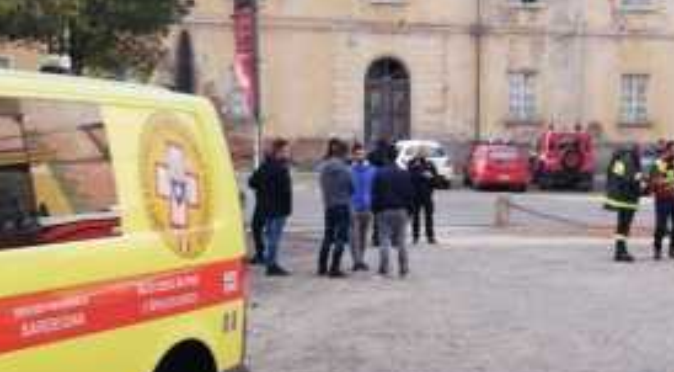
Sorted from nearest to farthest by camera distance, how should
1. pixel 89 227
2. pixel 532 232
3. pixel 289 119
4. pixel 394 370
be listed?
pixel 89 227
pixel 394 370
pixel 532 232
pixel 289 119

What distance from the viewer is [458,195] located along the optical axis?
3662 cm

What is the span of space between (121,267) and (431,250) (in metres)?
16.1

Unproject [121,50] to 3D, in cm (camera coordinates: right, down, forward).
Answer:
(-426, -267, 2798)

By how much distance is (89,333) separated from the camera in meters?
5.57

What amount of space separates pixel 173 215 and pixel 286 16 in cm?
3821

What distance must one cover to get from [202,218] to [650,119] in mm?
41154

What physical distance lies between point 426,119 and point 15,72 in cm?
3980

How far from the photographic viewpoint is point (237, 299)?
6822 millimetres

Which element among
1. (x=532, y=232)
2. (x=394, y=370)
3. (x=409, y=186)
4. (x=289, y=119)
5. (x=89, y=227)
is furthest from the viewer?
(x=289, y=119)

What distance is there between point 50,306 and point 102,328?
393 millimetres

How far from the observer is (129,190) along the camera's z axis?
5984 millimetres

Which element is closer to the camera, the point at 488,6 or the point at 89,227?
the point at 89,227

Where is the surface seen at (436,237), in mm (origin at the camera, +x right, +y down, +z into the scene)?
(1713, 892, 24285)

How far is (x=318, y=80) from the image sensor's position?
145ft

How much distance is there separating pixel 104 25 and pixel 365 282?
35.8 ft

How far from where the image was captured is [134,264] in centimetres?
588

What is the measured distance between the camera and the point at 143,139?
6.21 m

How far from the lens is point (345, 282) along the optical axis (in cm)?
1717

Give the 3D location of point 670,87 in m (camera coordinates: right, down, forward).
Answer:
(10.86, -3.19, 46.37)

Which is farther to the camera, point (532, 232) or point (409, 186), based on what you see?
point (532, 232)

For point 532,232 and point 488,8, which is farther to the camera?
point 488,8

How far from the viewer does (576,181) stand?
4077 centimetres
